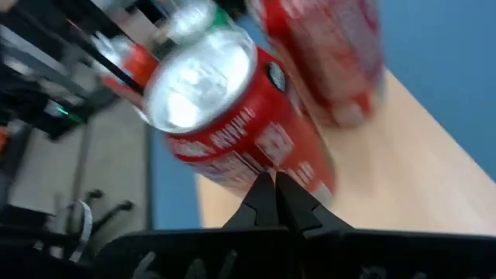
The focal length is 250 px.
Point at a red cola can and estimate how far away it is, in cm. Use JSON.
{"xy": [240, 135], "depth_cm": 10.4}
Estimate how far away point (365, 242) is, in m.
0.04
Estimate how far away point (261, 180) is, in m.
0.09
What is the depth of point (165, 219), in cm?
29.4
